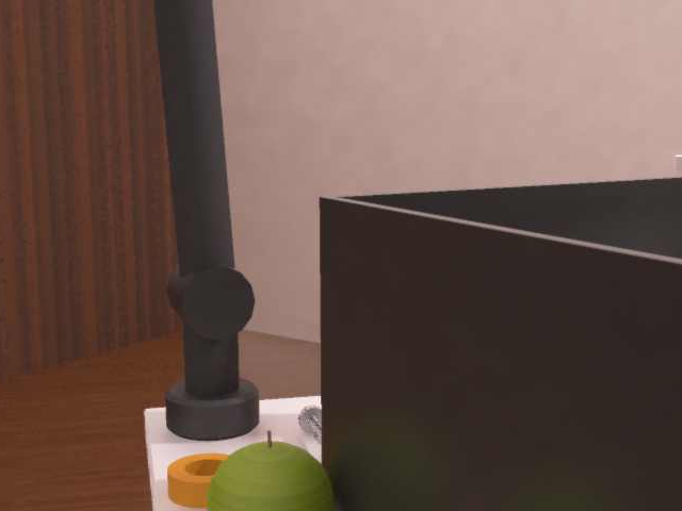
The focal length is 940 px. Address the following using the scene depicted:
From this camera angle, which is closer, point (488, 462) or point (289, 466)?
point (488, 462)

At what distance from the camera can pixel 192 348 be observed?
0.793 m

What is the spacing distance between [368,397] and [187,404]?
286 mm

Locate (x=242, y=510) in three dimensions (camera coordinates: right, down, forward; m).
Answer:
(-0.056, 0.146, 0.538)

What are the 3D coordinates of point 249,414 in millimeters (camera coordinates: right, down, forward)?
(-78, 136, 800)

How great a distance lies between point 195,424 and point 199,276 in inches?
4.93

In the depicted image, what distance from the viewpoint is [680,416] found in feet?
1.102

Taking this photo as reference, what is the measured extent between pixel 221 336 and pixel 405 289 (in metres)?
0.319

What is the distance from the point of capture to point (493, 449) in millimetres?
436

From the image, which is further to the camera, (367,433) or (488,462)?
(367,433)

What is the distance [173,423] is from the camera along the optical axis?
0.796m

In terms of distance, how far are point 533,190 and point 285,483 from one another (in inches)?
10.26

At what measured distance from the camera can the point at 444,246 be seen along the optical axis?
45.9 centimetres

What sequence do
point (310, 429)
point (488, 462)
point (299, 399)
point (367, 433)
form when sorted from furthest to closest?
point (299, 399), point (310, 429), point (367, 433), point (488, 462)

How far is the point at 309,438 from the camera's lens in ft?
2.609

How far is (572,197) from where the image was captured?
2.166 feet

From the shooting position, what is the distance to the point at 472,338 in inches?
17.49
